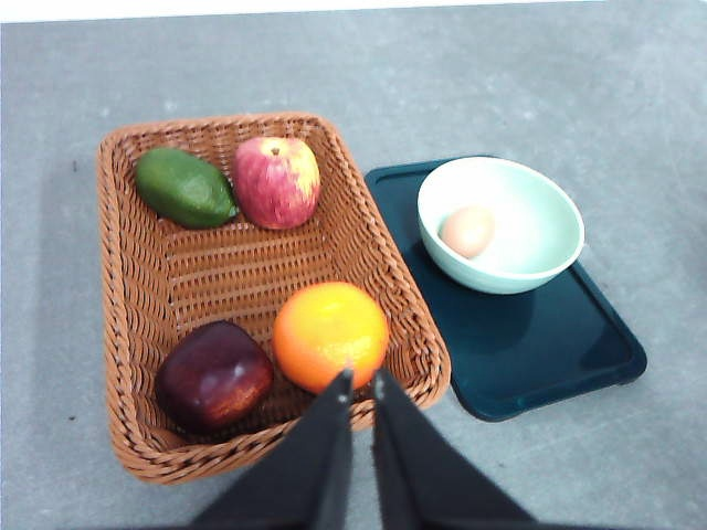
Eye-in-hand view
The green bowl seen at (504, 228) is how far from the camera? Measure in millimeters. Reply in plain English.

Along the camera's viewing axis, the green bowl seen at (504, 228) is 467 millimeters out.

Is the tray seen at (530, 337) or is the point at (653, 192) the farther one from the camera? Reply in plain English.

Between the point at (653, 192) and the tray seen at (530, 337), the one that lies farther from the camera is the point at (653, 192).

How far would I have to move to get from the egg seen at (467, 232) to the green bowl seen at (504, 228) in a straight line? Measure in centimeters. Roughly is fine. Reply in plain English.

The vector from the egg seen at (467, 232) to the green bowl seen at (504, 228) has a length of 4 centimeters.

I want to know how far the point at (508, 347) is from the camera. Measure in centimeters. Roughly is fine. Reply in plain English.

Relative to the camera, the point at (508, 347) sits at a depth of 40 centimeters.

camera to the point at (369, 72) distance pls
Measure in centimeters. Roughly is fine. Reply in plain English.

From the lens, the point at (369, 72) is about 63 centimeters away.

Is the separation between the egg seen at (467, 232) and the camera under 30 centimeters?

no

